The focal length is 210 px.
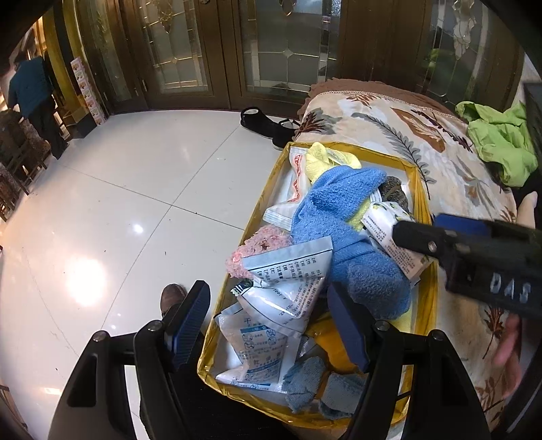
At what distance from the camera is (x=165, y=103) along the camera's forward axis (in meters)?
1.27

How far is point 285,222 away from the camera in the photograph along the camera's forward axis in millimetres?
210

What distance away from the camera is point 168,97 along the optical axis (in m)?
1.22

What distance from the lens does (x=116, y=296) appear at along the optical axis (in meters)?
0.58

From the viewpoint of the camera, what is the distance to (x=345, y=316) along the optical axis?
0.279 ft

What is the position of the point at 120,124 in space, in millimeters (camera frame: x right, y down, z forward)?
(-1304, -915, 1314)

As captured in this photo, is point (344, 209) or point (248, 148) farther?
point (248, 148)

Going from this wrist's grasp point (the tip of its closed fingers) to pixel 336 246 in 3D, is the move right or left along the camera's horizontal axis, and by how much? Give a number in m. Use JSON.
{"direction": "right", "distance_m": 0.047}

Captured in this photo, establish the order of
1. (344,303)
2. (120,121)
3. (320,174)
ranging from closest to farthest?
(344,303)
(320,174)
(120,121)

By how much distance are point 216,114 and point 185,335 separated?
4.513ft

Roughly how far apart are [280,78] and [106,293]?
1311 millimetres

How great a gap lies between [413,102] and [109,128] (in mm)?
2149

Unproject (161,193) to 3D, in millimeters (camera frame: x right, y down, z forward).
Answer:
(-476, -157, 827)

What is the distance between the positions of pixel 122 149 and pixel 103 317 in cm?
107.9

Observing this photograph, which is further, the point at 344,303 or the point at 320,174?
the point at 320,174

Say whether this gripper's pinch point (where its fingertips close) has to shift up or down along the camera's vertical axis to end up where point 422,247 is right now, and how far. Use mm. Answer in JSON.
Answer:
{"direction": "up", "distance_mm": 24}

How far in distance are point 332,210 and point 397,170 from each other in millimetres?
145

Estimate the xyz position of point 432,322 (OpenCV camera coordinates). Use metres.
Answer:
(0.140, 0.081, 0.124)

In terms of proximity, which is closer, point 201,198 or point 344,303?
point 344,303

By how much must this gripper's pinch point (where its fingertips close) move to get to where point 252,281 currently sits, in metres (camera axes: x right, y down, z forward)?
(-0.013, 0.007, 0.032)

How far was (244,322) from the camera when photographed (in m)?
0.14

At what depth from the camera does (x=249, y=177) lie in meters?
0.85

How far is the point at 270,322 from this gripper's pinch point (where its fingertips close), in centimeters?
3.3

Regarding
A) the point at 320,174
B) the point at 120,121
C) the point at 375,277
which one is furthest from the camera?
the point at 120,121

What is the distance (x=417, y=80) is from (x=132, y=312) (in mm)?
1539

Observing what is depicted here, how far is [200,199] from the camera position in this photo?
0.80 m

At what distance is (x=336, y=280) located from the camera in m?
0.14
